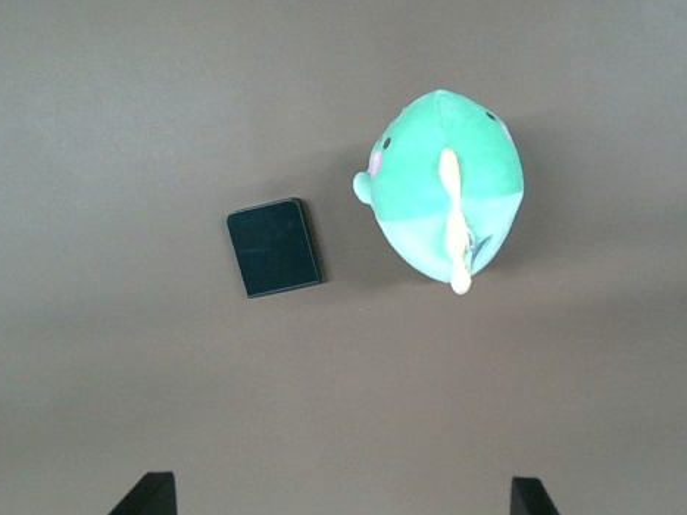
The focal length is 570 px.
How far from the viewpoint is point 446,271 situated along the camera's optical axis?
0.373m

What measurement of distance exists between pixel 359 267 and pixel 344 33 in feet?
0.692

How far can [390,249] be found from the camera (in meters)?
0.543

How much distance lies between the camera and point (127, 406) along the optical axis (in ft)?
1.992

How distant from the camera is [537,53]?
1.618ft

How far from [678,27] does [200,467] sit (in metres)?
0.627

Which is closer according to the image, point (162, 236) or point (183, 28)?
point (183, 28)

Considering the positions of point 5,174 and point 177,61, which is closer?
point 177,61

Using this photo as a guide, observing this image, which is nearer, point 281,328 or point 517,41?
point 517,41

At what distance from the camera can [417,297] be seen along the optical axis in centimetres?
54.8

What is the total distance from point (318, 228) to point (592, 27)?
0.301 meters

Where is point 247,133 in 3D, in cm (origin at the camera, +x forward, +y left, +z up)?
(53.7, 8.7, 11.4)

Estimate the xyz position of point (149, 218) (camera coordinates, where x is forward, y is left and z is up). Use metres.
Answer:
(0.564, 0.186, 0.037)

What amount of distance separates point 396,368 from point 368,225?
14.6 centimetres

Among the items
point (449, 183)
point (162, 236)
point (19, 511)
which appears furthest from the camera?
point (19, 511)

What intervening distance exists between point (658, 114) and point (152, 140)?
46.2 centimetres

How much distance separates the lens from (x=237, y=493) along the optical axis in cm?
61.3

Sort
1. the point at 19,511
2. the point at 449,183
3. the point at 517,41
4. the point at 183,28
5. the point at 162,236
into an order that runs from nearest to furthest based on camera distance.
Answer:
the point at 449,183 → the point at 517,41 → the point at 183,28 → the point at 162,236 → the point at 19,511

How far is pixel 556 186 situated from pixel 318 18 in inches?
10.25

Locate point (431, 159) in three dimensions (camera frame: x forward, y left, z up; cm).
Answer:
(34.9, -5.4, 6.0)

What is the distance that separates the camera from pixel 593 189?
0.509m

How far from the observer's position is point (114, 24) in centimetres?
53.3

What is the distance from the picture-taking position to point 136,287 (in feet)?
1.902
